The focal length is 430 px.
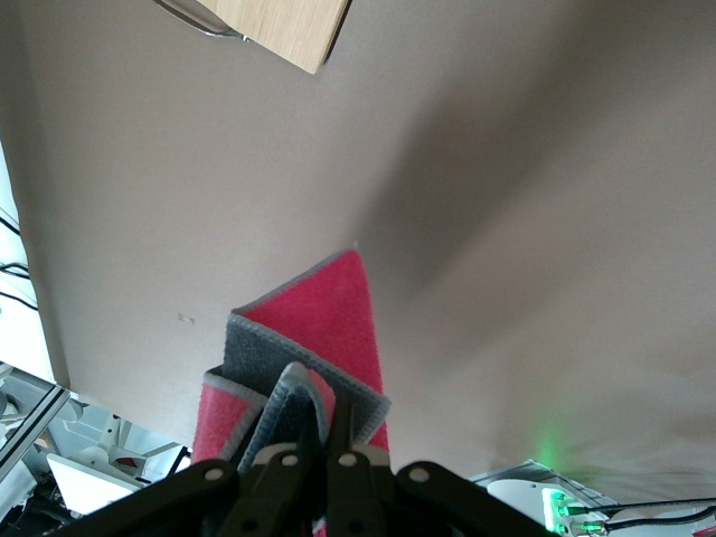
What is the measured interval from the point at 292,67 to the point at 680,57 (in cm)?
29.0

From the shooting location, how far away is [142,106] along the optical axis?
0.438 metres

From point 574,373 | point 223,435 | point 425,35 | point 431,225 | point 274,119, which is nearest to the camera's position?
point 223,435

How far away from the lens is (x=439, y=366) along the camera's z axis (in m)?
0.613

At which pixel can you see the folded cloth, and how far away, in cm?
(341,312), 19.5 cm

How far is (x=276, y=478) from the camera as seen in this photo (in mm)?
109

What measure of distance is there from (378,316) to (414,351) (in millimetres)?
81

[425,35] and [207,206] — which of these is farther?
[207,206]

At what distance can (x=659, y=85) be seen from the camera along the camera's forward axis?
1.021 ft

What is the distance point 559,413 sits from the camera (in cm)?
61.5

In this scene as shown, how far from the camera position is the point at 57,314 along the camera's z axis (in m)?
0.819

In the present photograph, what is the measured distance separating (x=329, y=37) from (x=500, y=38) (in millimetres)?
129

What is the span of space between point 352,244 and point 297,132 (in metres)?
0.141

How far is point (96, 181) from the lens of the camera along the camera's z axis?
0.534 metres

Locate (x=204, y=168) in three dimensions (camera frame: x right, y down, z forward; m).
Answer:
(-0.172, -0.112, 0.474)

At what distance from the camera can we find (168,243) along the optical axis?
0.581 meters

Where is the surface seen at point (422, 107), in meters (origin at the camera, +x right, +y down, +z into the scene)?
(0.052, -0.138, 0.366)

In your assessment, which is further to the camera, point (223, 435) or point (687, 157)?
point (687, 157)
